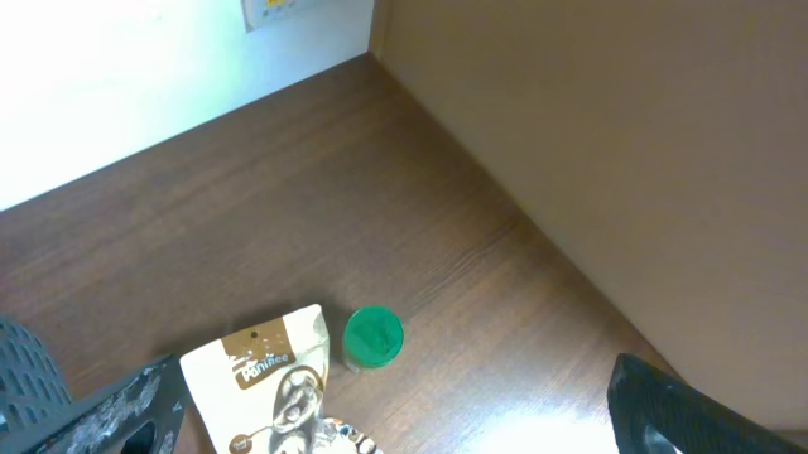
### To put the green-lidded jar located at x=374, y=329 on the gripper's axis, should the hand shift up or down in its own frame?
It's down.

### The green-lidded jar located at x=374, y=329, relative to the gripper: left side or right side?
Confirmed: left.

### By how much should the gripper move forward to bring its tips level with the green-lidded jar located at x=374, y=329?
Roughly 11 in ahead of the tips.

